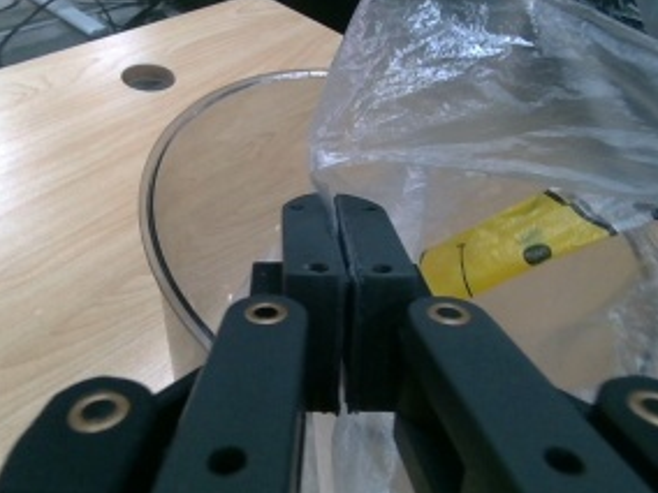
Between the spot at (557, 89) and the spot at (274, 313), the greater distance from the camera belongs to the spot at (557, 89).
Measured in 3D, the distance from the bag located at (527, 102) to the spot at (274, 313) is 108 mm.
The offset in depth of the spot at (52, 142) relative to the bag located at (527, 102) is 230 mm.
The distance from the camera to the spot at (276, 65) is 530 mm.
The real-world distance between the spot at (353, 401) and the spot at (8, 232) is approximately 310 mm.
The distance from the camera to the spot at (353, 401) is 90 mm.
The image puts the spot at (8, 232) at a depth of 312 mm.
